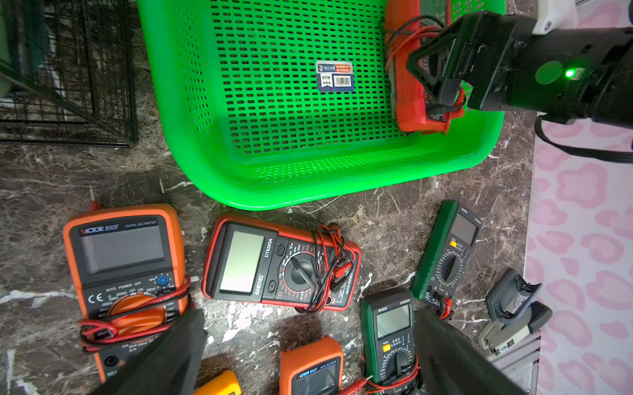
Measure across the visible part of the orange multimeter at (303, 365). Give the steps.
Physical size ≈ 8.0 cm
Endpoints: (280, 365), (342, 365)
Apparent size = 342 − 280 = 62 px
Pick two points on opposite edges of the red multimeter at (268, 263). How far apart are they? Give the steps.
Physical size ≈ 18.3 cm
Endpoints: (207, 254), (357, 277)
Apparent size = √((357 − 207)² + (277 − 254)²) = 152 px
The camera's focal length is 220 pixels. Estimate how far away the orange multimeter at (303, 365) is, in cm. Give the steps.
Depth = focal length × physical size / apparent size = 220 × 8.0 / 62 = 28.4 cm
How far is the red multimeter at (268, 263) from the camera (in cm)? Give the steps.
Depth = focal length × physical size / apparent size = 220 × 18.3 / 152 = 26.5 cm
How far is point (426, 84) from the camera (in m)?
0.229
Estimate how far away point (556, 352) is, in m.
0.546
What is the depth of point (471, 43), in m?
0.176
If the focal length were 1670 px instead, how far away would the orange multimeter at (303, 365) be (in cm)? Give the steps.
Depth = focal length × physical size / apparent size = 1670 × 8.0 / 62 = 215.5 cm
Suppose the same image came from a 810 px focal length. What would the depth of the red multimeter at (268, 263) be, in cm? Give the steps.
Depth = focal length × physical size / apparent size = 810 × 18.3 / 152 = 97.5 cm
